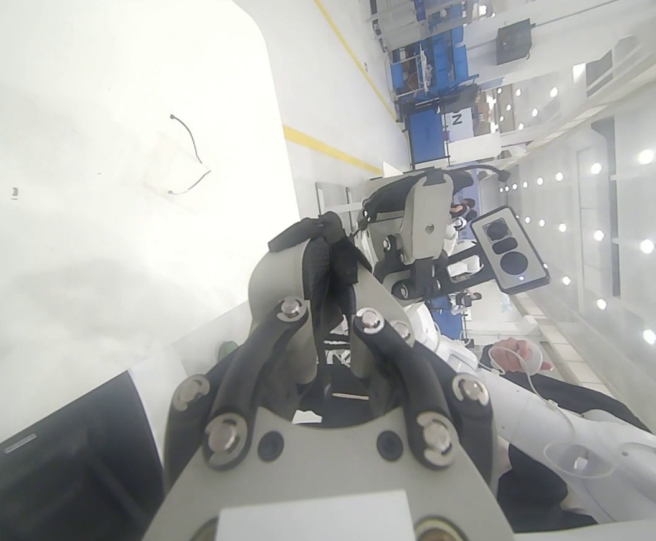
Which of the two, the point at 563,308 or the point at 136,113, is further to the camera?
the point at 563,308

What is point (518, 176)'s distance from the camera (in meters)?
6.203

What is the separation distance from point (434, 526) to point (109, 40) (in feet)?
1.731

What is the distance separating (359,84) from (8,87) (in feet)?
13.369

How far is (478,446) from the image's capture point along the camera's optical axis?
0.067 m

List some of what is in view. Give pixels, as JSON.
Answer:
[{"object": "thin dark bent strand", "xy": [194, 153]}]

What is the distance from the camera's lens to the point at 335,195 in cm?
271.1

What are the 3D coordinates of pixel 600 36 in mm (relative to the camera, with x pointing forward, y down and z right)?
(3719, -3521, 4095)

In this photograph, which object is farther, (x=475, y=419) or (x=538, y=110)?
(x=538, y=110)

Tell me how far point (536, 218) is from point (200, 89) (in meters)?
7.537

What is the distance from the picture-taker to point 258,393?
7.8cm

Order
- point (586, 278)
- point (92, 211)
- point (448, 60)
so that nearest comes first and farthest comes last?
point (92, 211)
point (448, 60)
point (586, 278)

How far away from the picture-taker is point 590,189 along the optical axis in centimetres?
487.8

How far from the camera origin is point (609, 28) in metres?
3.637

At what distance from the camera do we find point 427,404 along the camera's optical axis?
0.230 feet

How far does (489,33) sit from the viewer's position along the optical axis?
4222 millimetres

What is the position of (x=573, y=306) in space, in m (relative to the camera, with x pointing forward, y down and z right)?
(5.362, 0.672, 4.846)

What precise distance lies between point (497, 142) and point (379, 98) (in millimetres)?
3068
